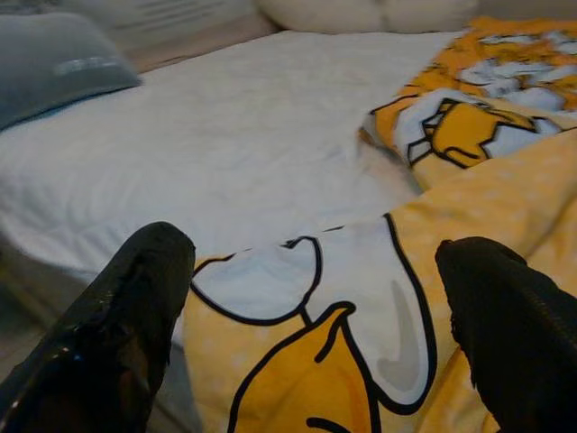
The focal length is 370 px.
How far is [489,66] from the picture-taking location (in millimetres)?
780

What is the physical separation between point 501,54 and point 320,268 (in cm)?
82.4

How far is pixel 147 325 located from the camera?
7.2cm

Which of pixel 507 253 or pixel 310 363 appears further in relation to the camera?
pixel 310 363

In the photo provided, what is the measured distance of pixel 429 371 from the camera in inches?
8.47

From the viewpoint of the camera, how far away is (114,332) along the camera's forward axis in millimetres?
62

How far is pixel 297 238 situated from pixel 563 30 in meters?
1.057

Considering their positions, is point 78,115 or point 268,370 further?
point 78,115

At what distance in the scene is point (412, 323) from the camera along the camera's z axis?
0.772 ft

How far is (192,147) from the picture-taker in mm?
587

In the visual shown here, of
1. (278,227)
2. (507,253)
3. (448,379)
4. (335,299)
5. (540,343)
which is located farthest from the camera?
(278,227)

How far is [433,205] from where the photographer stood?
314 mm

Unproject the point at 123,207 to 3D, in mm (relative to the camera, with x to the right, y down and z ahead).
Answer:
(-213, -9, 476)

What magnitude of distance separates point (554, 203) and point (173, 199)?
15.58 inches

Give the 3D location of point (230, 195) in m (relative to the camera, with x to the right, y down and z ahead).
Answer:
(-0.072, -0.024, 0.460)

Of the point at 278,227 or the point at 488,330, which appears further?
the point at 278,227

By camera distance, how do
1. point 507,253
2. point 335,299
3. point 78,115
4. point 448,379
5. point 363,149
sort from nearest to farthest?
point 507,253
point 448,379
point 335,299
point 363,149
point 78,115

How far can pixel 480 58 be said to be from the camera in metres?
0.836

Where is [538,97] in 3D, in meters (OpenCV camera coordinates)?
(0.391, -0.183, 0.571)

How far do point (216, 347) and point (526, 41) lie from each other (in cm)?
104.9

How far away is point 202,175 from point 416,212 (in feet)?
0.995

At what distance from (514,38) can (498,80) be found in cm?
37.1

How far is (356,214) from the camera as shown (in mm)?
387
